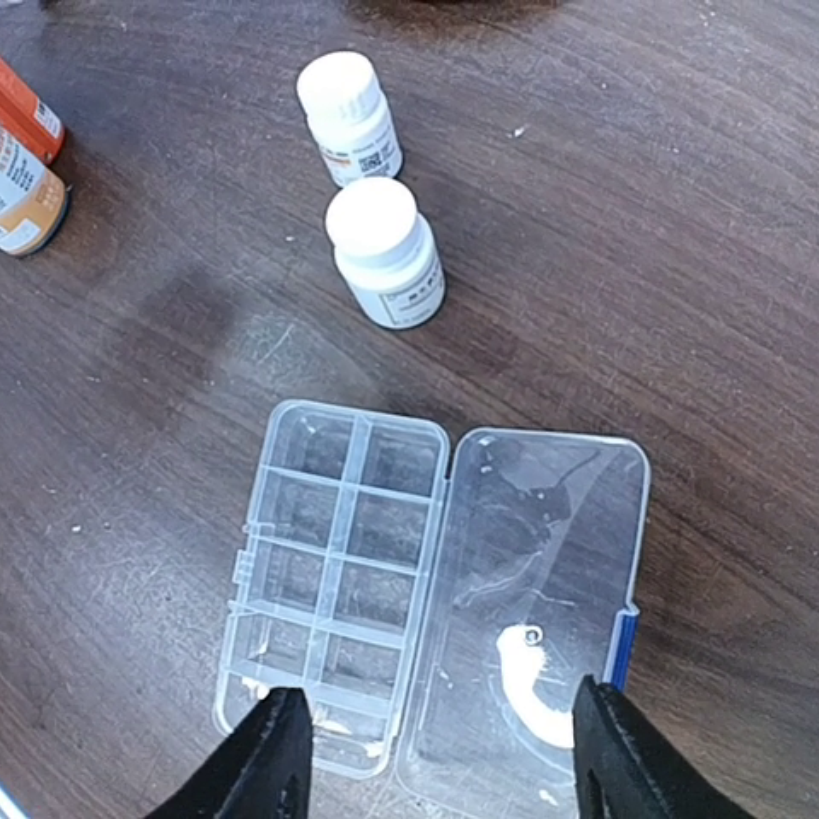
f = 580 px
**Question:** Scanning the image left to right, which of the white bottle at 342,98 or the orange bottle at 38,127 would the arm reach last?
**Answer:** the white bottle

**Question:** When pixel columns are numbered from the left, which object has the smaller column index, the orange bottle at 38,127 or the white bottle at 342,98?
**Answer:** the orange bottle

